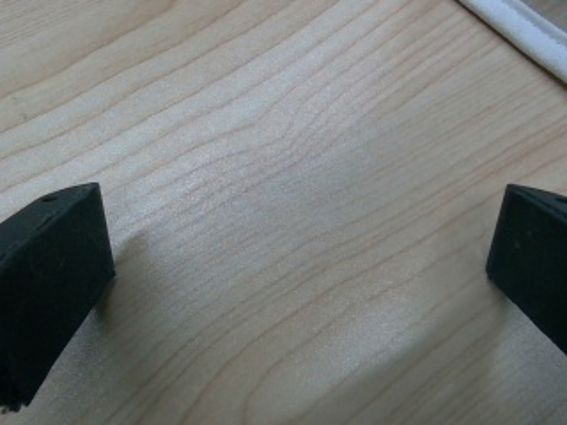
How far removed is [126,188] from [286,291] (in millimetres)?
51

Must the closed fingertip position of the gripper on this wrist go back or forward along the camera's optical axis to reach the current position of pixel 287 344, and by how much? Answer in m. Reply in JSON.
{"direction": "back", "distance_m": 0.017}

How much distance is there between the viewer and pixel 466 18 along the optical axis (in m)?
0.13

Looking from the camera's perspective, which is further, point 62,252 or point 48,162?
point 48,162

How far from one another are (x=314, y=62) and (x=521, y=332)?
0.09 m

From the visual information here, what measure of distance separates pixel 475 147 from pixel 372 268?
0.161 feet

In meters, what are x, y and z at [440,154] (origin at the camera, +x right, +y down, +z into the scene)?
(0.045, -0.017, 0.111)

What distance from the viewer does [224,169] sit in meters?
0.11

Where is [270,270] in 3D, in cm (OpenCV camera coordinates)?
(-0.3, 1.4, 9.7)

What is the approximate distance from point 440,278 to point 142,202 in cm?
8.0

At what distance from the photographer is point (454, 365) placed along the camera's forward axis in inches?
3.56

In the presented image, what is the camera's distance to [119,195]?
0.335ft

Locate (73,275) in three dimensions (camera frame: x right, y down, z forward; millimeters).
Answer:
(-39, 12, 71)

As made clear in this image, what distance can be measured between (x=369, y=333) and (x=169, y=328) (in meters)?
0.05

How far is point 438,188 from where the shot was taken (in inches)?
4.22

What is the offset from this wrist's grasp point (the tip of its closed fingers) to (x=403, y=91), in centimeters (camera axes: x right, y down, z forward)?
(3.4, -3.3, 1.1)

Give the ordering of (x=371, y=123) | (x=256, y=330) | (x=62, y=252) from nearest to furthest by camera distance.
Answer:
(x=62, y=252), (x=256, y=330), (x=371, y=123)

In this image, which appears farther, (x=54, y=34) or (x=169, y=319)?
(x=54, y=34)

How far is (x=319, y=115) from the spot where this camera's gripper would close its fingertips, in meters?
0.03

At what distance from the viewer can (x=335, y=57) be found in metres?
0.12

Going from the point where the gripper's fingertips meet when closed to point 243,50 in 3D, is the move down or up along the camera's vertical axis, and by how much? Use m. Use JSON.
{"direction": "up", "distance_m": 0.047}

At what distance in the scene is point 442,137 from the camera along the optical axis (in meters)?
0.11

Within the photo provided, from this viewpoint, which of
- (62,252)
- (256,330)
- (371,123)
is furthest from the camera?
(371,123)

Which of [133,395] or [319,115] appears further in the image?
[319,115]

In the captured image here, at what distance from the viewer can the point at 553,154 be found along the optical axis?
11.3 cm

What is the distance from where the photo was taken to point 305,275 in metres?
0.10

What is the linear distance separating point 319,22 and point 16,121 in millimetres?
98
